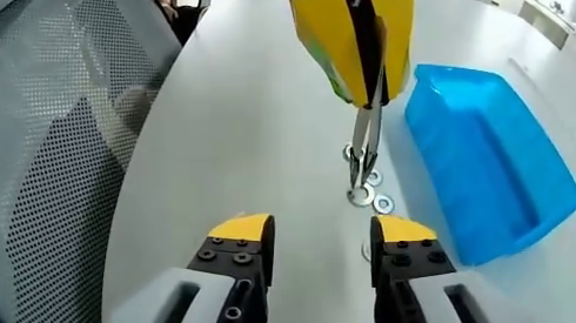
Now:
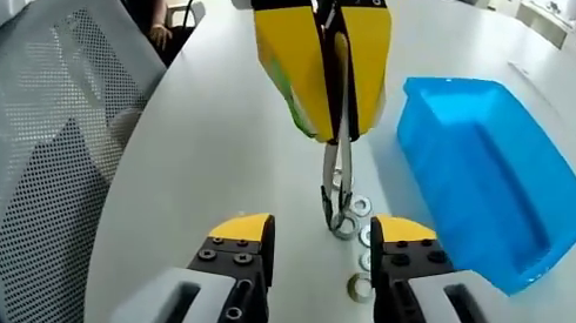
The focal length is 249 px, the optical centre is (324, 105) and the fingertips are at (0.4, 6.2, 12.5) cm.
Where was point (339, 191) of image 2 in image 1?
[364, 154]
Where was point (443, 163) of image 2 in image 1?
[448, 142]
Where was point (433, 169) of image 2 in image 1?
[437, 148]
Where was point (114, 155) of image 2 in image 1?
[126, 136]
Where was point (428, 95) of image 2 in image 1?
[435, 81]
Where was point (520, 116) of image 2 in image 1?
[517, 107]
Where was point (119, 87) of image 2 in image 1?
[134, 65]
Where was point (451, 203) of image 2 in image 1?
[453, 179]
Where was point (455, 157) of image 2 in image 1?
[459, 136]
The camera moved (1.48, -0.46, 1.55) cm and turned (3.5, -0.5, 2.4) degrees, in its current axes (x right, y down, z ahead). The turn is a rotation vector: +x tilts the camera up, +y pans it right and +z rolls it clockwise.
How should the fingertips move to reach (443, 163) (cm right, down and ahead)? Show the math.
Same point in image 1: (448, 142)
Lens distortion: noticeable, but triangulation still works here
Corrected for the turn = (448, 142) rotated by (-3.5, 0.5, -2.4) degrees = (454, 153)
Shift in x = 454 - 443 = 11 px
Pixels from centre = 454 - 324 = 130 px
Depth = (focal length * move right - pixels from centre * move ahead) / shift = (249 * 1.48 - 130 * 1.55) / 11 = (368.52 - 201.5) / 11 = 167.02 / 11 = 15.2 cm
Right of the camera ~ 8.1 cm
Down from the camera ~ 3.9 cm
From the fingertips = (right, down, depth) - fingertips = (8.1, 3.9, 15.2) - (0.4, 6.2, 12.5) = (7.7, -2.3, 2.7) cm
Between the fingers? no
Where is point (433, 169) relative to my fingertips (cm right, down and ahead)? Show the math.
Same point in image 1: (437, 148)
Lens distortion: too large to triangulate
Depth ~ 15.4 cm
Right of the camera ~ 7.4 cm
Down from the camera ~ 4.4 cm
From the fingertips = (right, down, depth) - fingertips = (7.4, 4.4, 15.4) - (0.4, 6.2, 12.5) = (7.0, -1.8, 2.9) cm
Between the fingers? no
